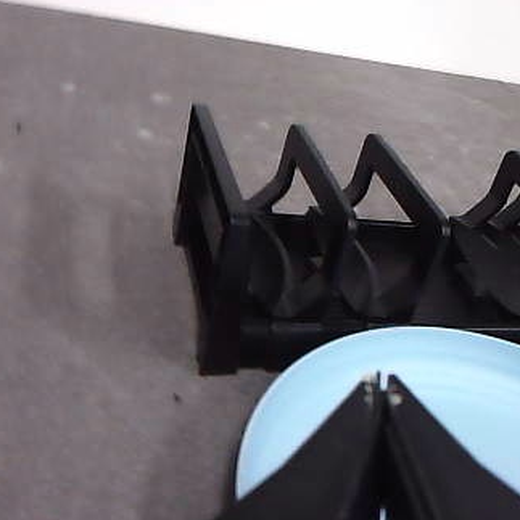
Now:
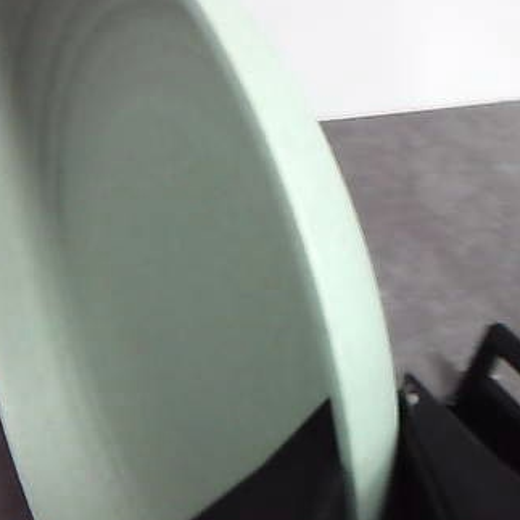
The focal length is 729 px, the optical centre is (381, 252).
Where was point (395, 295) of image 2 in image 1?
out of view
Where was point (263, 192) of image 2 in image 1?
out of view
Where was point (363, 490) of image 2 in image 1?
moved
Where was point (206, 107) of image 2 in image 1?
out of view
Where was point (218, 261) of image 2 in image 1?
out of view
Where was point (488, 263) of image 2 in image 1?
out of view
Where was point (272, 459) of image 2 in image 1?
on the gripper
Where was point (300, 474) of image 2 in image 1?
on the gripper
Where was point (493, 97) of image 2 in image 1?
out of view
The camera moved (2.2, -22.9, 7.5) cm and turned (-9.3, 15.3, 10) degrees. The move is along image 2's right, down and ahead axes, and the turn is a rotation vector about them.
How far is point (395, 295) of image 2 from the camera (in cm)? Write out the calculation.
In image 1: out of view, so can't triangulate
Depth by eye ≈ 62.8 cm
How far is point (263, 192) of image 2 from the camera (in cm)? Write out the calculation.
In image 1: out of view, so can't triangulate
Depth by eye ≈ 14.6 cm
